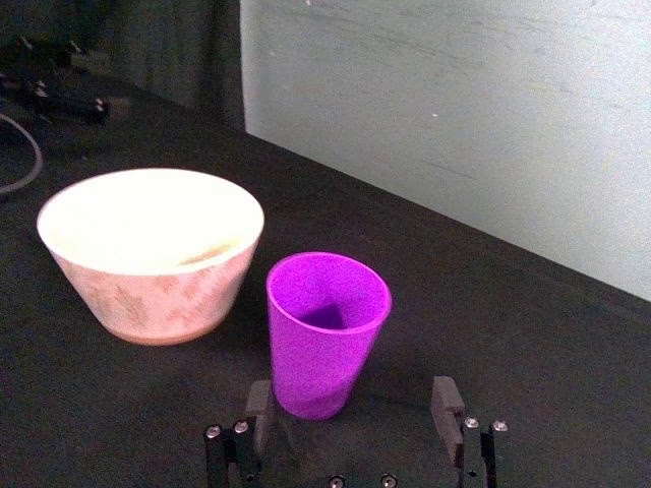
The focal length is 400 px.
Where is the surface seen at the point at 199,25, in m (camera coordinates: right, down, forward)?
(-0.262, -0.460, 0.834)

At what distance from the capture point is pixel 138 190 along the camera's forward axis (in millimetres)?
304

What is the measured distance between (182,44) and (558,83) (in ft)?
2.40

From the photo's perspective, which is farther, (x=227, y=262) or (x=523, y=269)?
(x=523, y=269)

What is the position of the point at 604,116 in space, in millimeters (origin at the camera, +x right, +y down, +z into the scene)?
(421, -193, 597)

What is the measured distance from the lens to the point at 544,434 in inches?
10.15

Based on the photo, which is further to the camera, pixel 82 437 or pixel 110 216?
pixel 110 216

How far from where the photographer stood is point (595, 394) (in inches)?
11.37

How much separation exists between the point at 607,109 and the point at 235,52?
0.69m

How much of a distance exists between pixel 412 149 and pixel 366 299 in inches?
24.46

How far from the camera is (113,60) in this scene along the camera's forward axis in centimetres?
82.1

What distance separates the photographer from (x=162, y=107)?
677 mm

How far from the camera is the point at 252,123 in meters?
1.02

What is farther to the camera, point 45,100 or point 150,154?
point 150,154

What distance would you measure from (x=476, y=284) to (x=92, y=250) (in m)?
0.33

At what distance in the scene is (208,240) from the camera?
0.33m

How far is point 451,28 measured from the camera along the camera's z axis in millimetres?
671
